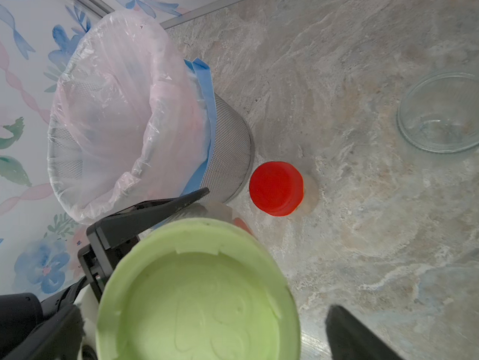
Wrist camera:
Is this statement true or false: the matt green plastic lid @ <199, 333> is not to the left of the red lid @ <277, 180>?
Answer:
false
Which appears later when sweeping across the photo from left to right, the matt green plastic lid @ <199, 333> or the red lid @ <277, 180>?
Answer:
the red lid
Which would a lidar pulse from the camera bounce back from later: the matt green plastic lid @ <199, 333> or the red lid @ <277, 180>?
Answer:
the red lid
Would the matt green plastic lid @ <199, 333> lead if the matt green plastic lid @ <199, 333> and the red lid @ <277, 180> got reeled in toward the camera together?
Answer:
yes
